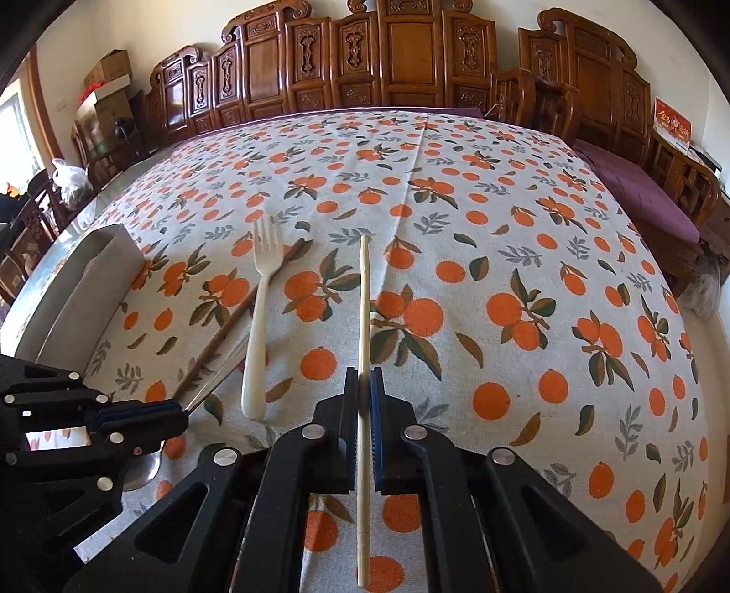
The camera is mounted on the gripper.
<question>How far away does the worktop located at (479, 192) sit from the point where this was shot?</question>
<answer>about 256 mm</answer>
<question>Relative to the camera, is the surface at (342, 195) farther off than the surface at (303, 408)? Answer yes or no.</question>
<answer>yes</answer>
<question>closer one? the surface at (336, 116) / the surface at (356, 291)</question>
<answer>the surface at (356, 291)</answer>
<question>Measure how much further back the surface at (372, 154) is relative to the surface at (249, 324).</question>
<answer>about 155 mm</answer>
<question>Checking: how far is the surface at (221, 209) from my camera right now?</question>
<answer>about 285 mm</answer>
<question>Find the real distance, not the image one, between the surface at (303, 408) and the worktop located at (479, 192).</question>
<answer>about 257 mm</answer>
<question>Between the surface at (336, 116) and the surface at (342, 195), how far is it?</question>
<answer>about 385 mm</answer>
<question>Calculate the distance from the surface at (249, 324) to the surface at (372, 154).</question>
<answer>about 278 mm</answer>
